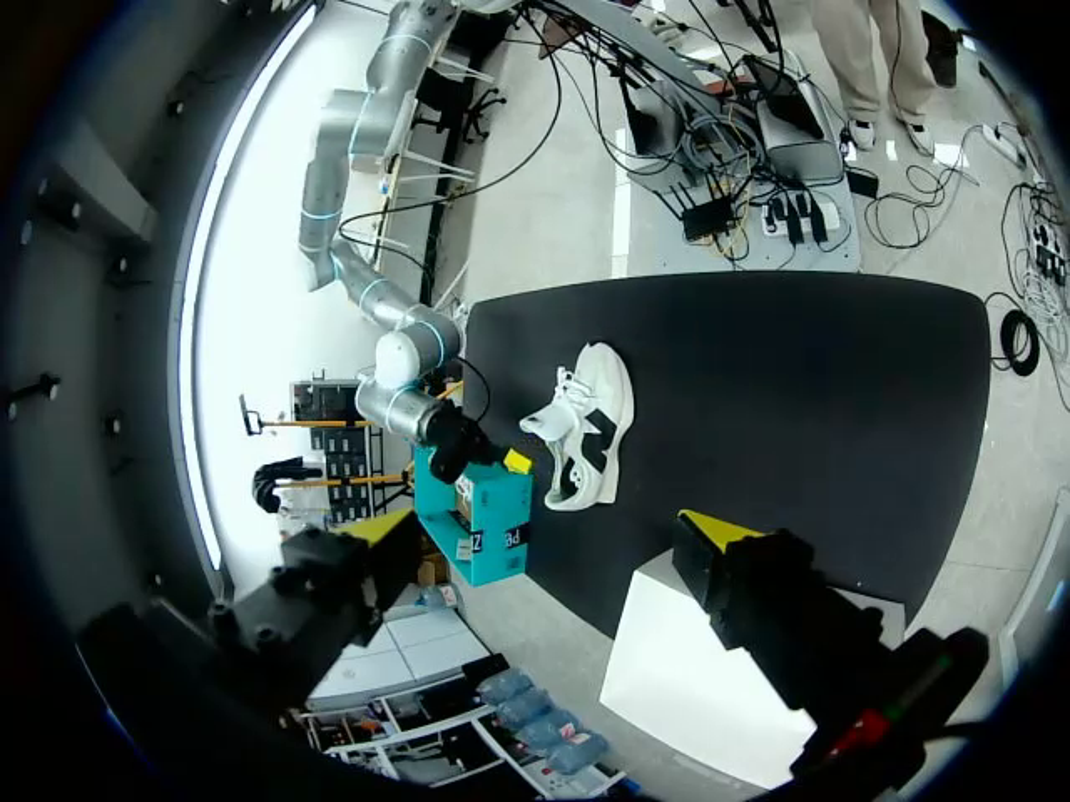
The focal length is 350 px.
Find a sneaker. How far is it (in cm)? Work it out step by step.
Pixel: (585, 421)
Edge pixels: (567, 371), (598, 502)
Apparent size = √((598 − 567)² + (502 − 371)²) = 135 px
True size ≈ 23.1 cm
Distance = focal length × true size ÷ apparent size = 350 × 23.1 ÷ 135 = 59.9 cm
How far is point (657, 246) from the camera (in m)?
1.305
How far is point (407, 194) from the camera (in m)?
3.134
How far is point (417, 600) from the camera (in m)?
2.997
